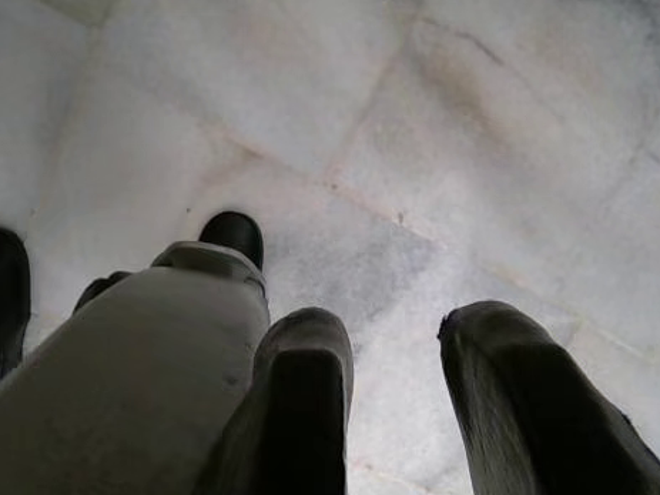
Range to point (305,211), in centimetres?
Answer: ~61.6cm
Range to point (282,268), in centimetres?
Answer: ~61.8cm
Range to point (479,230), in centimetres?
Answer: ~63.7cm
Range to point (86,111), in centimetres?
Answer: ~59.0cm
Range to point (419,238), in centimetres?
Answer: ~63.1cm
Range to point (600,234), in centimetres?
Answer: ~65.3cm
